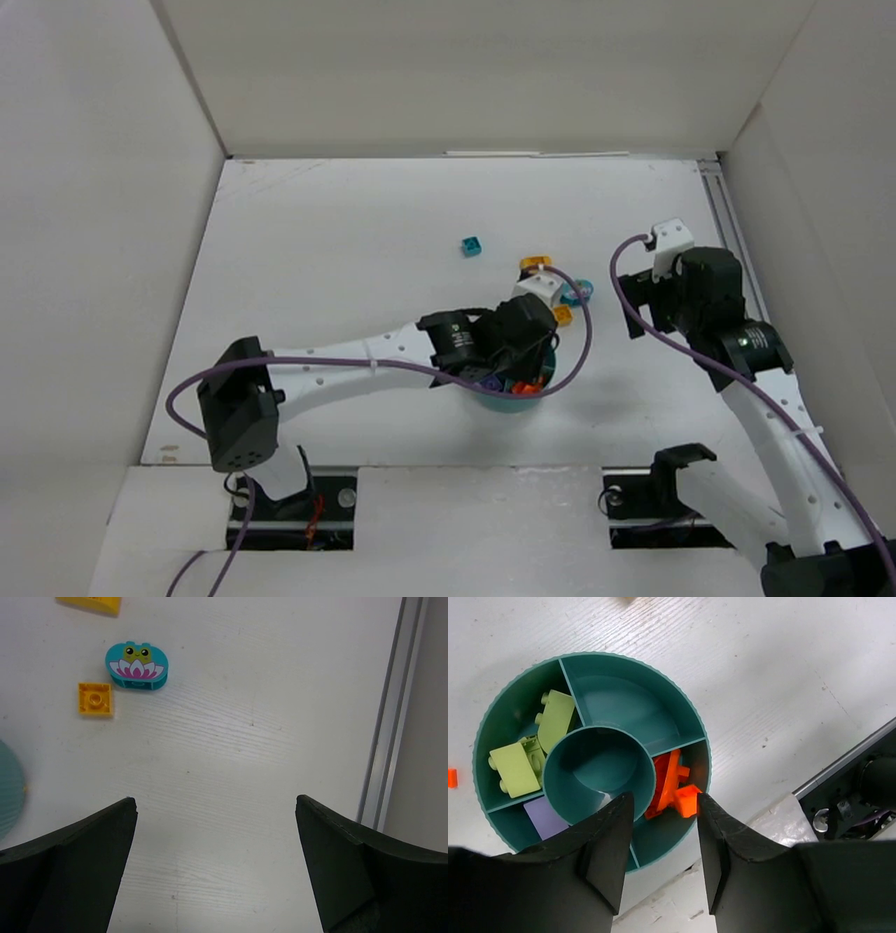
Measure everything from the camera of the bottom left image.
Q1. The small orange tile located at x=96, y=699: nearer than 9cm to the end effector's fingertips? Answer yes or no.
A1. No.

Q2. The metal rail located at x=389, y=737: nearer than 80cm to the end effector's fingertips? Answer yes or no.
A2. Yes.

